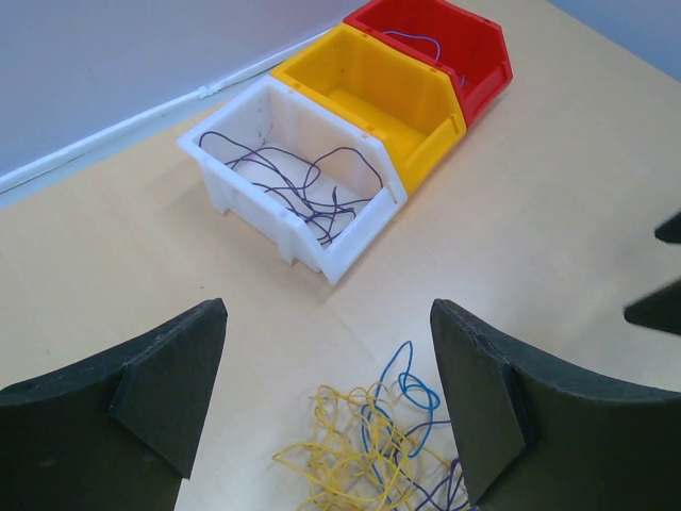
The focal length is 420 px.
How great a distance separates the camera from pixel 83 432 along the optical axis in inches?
2.69

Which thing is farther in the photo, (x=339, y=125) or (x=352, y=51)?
(x=352, y=51)

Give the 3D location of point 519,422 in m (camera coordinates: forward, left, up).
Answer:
(0.075, -0.032, -0.029)

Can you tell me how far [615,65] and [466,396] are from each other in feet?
2.202

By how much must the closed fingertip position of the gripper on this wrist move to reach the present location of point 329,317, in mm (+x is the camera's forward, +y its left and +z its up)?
(229, 7, -35)

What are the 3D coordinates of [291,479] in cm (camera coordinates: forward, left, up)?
(31.4, 4.0, -16.6)

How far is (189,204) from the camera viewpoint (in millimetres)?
426

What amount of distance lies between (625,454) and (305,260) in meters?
0.341

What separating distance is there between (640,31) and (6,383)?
86.9 cm

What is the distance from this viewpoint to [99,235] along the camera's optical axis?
40.2 cm

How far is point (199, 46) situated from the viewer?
1.550ft

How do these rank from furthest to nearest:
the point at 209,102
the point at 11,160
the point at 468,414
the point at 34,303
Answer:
the point at 209,102
the point at 11,160
the point at 34,303
the point at 468,414

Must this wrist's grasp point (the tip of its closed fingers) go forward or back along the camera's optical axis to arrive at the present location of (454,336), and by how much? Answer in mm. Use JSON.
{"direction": "back", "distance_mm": 31}

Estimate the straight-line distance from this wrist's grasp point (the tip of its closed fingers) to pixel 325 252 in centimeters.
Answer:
20.5

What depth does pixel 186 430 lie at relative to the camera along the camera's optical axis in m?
0.112

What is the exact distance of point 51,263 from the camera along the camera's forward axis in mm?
385

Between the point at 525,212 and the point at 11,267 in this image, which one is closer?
the point at 11,267

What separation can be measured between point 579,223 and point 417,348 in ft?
0.782

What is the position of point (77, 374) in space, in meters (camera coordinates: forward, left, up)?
(0.082, 0.053, -0.022)

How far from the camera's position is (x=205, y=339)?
0.127m

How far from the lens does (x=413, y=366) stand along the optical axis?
363mm

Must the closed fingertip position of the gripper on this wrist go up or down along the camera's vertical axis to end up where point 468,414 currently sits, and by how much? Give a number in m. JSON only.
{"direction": "down", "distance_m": 0.023}

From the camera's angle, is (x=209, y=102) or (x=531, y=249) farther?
(x=209, y=102)

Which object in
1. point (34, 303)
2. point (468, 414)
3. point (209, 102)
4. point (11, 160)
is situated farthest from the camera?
point (209, 102)

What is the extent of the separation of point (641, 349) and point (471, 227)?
0.632 feet

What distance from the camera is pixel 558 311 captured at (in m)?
0.398

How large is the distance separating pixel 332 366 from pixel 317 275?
8.9 cm
